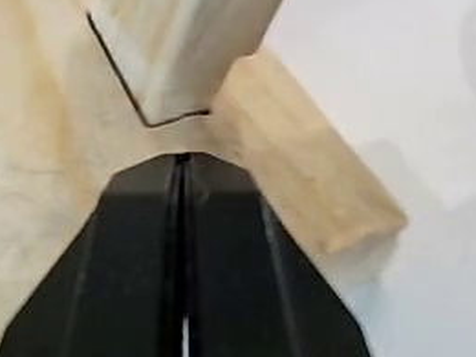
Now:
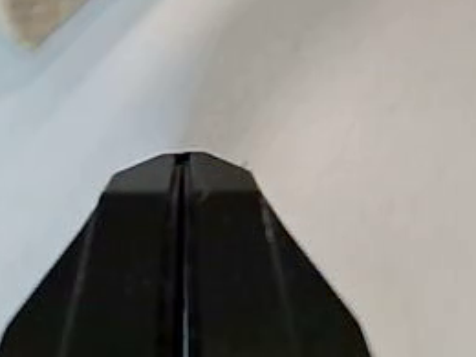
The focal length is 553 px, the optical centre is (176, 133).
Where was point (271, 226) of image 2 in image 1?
on the gripper
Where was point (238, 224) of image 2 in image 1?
on the gripper
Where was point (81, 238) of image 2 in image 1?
on the gripper
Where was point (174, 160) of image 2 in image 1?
on the gripper
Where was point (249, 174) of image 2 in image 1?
on the gripper
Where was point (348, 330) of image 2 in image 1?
on the gripper
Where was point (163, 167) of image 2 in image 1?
on the gripper
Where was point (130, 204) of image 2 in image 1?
on the gripper
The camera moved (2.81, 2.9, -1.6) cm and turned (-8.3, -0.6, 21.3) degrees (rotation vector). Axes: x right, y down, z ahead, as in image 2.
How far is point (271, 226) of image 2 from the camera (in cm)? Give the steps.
Same point in image 1: it moves with the camera, so can't triangulate
Estimated depth: about 7.1 cm
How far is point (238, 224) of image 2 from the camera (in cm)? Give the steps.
Same point in image 1: it moves with the camera, so can't triangulate
Estimated depth: about 7.1 cm
